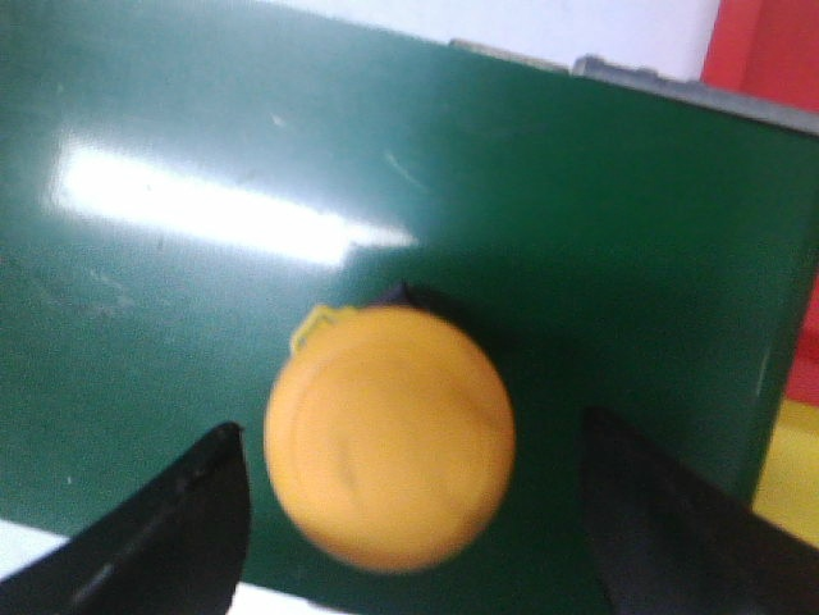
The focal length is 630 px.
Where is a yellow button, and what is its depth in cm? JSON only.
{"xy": [390, 437], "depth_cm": 9.5}
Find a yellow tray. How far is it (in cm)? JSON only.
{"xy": [787, 481], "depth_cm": 23.4}
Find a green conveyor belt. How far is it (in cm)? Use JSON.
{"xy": [193, 154], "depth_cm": 16.7}
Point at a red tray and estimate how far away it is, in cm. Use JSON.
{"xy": [768, 53], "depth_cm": 22.9}
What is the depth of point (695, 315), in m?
0.17
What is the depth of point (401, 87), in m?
0.17
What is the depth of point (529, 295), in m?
0.17
